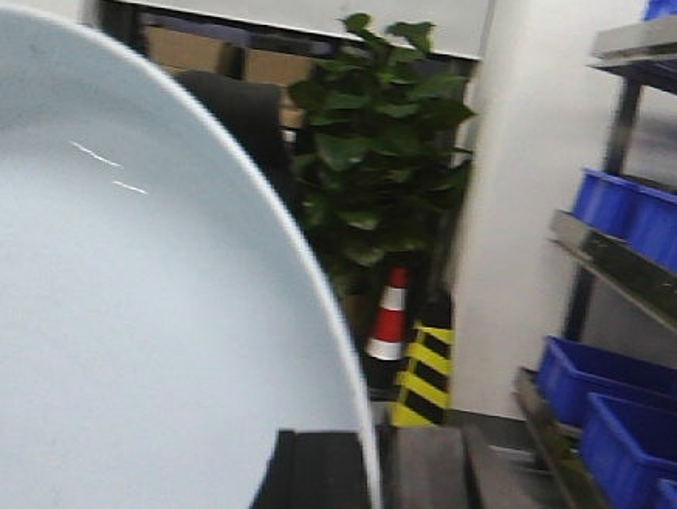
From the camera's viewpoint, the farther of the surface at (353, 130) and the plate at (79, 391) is the surface at (353, 130).
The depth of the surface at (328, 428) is 13 centimeters.
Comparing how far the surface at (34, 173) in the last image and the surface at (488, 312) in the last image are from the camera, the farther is the surface at (488, 312) in the last image.
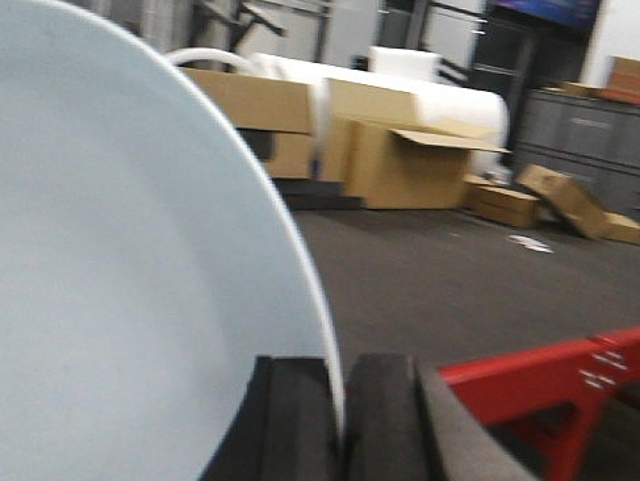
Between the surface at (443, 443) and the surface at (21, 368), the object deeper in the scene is the surface at (21, 368).
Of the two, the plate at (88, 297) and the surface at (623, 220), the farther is the surface at (623, 220).
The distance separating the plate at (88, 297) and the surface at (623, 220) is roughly 239 centimeters.
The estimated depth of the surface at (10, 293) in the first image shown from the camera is 16 centimeters.
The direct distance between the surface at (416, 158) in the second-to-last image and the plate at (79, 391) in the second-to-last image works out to 270 centimeters.
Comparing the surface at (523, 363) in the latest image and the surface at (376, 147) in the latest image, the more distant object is the surface at (376, 147) in the latest image.
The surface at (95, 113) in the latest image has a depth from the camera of 16 centimeters.
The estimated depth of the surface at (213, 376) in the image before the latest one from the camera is 15 centimeters.
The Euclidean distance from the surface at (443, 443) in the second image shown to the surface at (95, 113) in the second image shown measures 11 centimeters.
